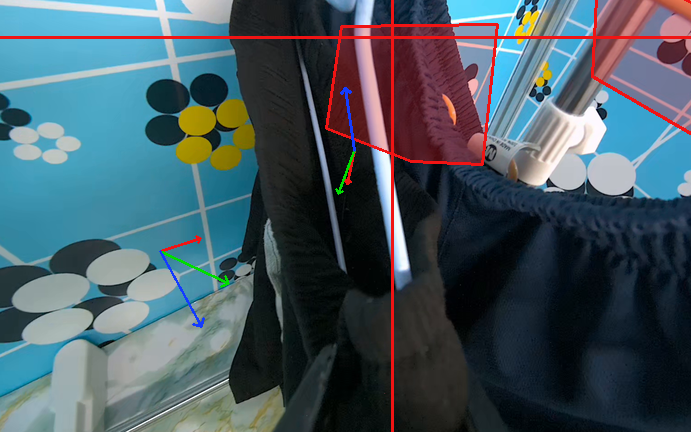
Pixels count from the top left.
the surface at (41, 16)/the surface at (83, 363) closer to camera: surface at (41, 16)
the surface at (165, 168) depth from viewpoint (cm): 34.1
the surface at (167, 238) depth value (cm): 40.8
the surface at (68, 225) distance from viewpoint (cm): 33.3
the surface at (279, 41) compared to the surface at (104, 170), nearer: surface at (279, 41)
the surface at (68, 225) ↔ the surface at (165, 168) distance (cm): 9.7
